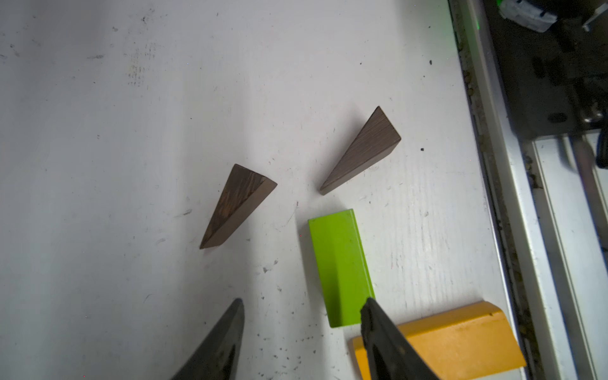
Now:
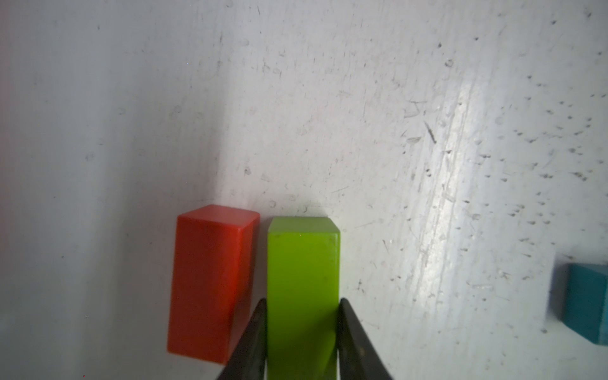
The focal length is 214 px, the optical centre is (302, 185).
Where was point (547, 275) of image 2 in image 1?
out of view
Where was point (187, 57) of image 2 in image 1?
[64, 355]
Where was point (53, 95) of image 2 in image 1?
out of view
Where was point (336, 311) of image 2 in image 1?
on the gripper
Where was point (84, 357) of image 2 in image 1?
out of view
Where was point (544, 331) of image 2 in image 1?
out of view
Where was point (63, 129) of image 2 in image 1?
out of view
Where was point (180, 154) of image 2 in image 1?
out of view
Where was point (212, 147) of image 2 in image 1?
out of view
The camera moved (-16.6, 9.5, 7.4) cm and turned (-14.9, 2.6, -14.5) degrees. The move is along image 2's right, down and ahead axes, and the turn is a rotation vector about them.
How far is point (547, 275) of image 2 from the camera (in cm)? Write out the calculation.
Same point in image 1: out of view, so can't triangulate
Estimated depth ≈ 10.6 cm
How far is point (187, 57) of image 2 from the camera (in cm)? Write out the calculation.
Same point in image 1: (64, 355)
Lens distortion: small, but non-square pixels can throw off triangulation
Estimated depth ≈ 11.5 cm
